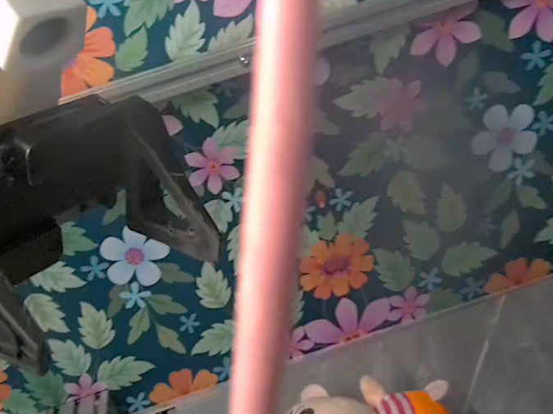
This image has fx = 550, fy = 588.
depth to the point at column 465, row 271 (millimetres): 826
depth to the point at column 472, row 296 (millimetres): 849
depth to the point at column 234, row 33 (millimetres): 609
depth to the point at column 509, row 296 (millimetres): 775
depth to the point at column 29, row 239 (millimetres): 260
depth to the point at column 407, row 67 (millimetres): 678
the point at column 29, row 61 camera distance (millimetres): 201
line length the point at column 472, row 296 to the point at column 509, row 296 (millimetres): 78
